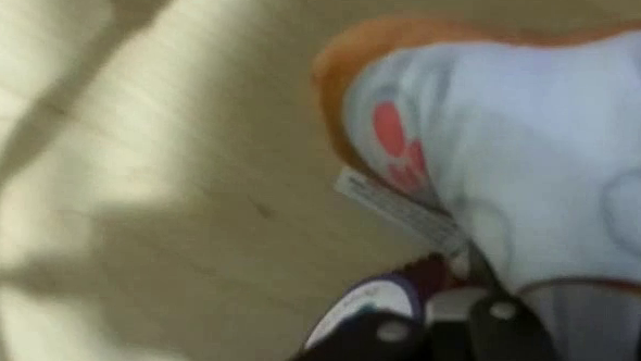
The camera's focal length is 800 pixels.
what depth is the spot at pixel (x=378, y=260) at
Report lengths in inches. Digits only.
9.7
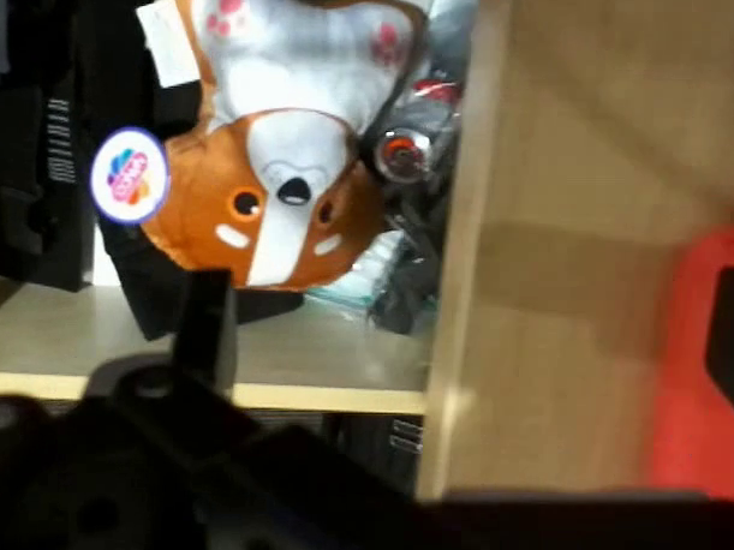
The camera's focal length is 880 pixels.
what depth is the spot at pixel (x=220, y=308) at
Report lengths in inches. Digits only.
5.5
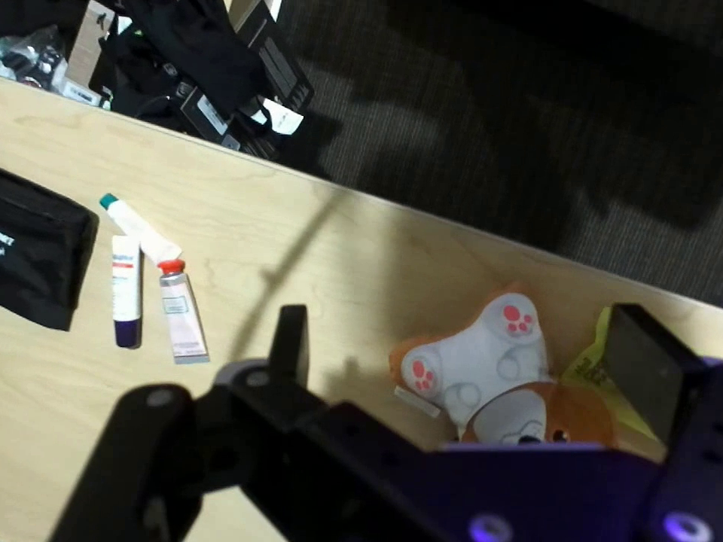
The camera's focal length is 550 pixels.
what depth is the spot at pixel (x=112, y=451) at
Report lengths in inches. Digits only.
3.6
